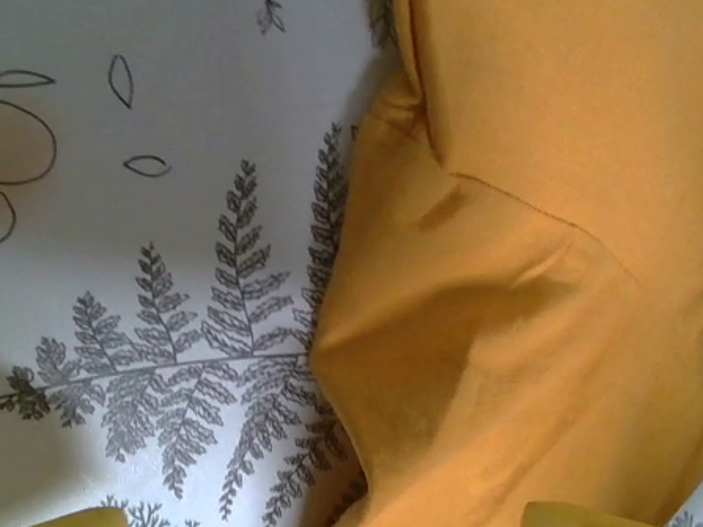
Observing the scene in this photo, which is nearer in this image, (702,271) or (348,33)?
(348,33)

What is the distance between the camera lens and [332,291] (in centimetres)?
11.7

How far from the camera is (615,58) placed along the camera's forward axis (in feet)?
0.48

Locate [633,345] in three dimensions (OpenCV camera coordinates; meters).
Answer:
(0.084, 0.025, 0.187)

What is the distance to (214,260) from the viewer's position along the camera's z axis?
0.334ft

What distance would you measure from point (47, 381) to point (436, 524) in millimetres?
106

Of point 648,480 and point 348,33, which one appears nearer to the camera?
point 348,33

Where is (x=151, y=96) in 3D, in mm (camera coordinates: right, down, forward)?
(-29, -24, 89)

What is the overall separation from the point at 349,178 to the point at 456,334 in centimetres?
4.5

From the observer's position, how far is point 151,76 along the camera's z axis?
8.9cm

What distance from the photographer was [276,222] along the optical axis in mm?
107

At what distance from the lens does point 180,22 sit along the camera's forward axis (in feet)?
0.29

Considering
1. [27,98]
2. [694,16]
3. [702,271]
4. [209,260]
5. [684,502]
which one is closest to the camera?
[27,98]

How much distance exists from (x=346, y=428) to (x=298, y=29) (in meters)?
0.08

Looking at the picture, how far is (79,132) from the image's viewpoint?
0.08 meters

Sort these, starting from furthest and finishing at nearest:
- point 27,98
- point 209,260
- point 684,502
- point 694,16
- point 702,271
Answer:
point 684,502 → point 702,271 → point 694,16 → point 209,260 → point 27,98

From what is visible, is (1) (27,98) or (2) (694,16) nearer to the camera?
(1) (27,98)

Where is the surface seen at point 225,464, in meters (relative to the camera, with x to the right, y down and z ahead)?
(-0.024, 0.039, 0.114)

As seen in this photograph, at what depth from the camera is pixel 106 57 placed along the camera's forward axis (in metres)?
0.08

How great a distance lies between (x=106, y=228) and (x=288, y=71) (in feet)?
0.13

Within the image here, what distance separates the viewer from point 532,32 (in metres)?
0.13

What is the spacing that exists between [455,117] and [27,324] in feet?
0.27

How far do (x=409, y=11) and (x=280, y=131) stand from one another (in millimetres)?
31
